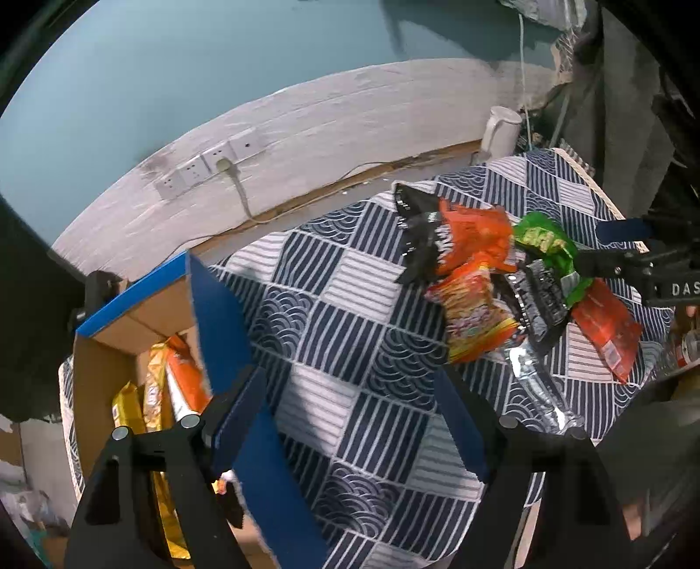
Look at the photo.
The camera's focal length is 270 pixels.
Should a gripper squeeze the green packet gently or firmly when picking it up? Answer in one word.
Gently

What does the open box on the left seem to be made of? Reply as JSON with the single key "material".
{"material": "cardboard"}

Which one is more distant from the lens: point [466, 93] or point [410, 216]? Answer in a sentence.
That would be point [466, 93].

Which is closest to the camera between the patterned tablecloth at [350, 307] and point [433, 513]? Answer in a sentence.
Point [433, 513] is closer.

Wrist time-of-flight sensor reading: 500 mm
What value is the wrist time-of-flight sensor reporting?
500 mm

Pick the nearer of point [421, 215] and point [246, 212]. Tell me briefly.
Point [421, 215], by the look of it.

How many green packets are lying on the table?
One green packet

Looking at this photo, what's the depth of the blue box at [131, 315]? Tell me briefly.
0.239 m, roughly.

